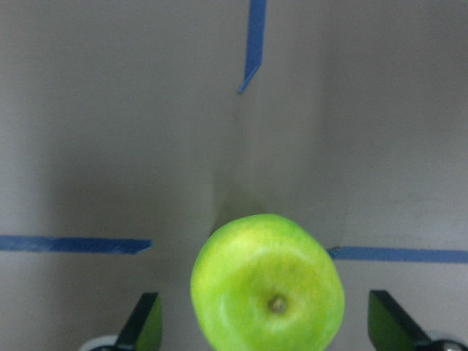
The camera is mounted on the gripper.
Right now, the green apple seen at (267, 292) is 0.010 metres from the gripper tips.
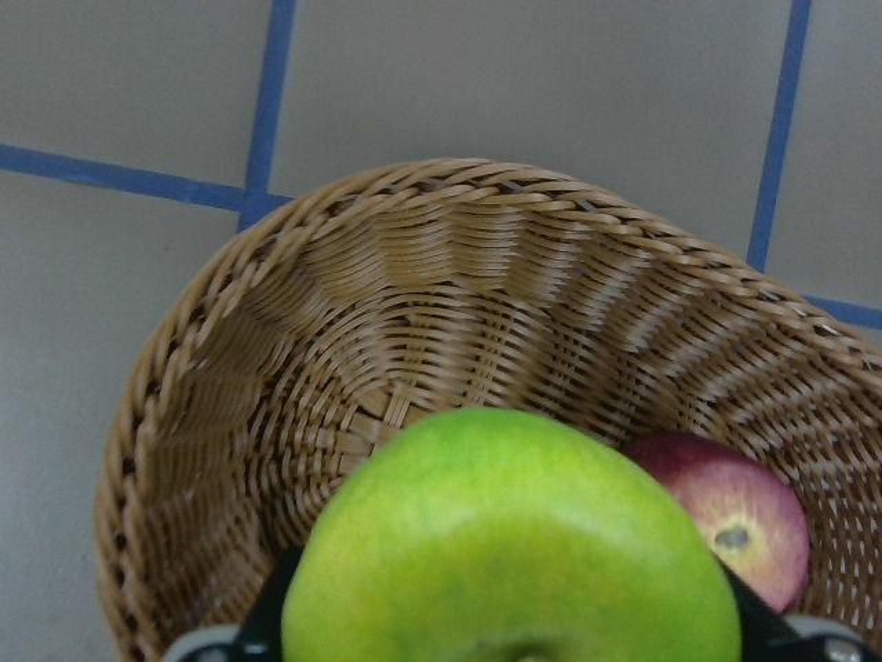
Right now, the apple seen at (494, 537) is 0.043 metres from the gripper tips.
